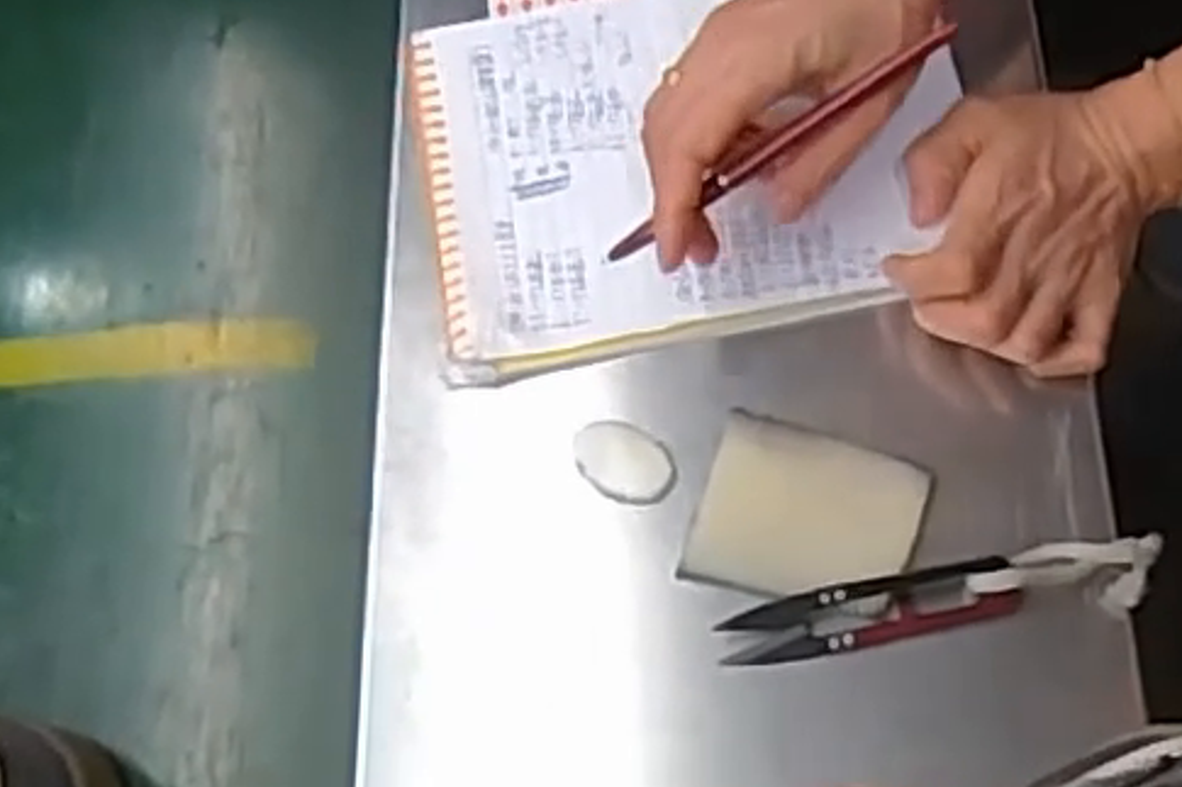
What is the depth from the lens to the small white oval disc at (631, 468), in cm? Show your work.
Edge pixels: (573, 463), (676, 463)
Physical span parallel to the image plane: about 3.7 cm
Span in the image = 676 - 573 = 103 px
Focal length: about 1450 px
Distance = focal length * physical span / span in the image = 1450 * 3.7 / 103 = 52.1 cm
